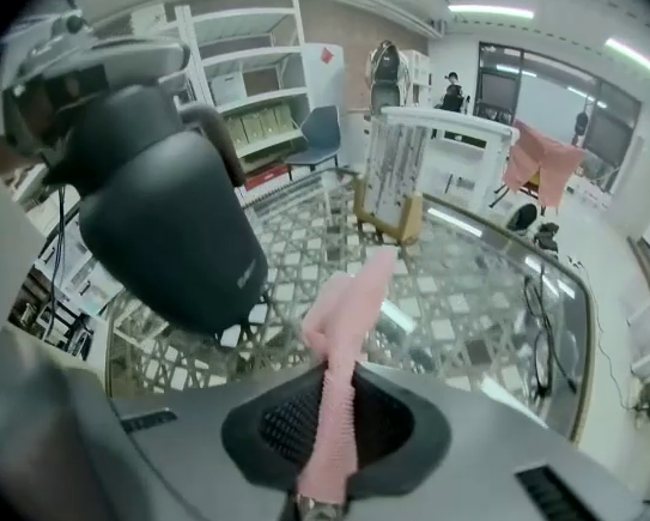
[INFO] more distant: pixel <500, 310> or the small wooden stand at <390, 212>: The small wooden stand at <390, 212>.
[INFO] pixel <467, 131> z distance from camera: 51.2 centimetres.
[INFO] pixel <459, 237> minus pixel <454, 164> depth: -44.0 centimetres.
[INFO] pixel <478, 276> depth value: 18.5 centimetres.
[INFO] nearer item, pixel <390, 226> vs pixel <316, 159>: Pixel <390, 226>.
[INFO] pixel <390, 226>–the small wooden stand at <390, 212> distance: 2.1 centimetres.
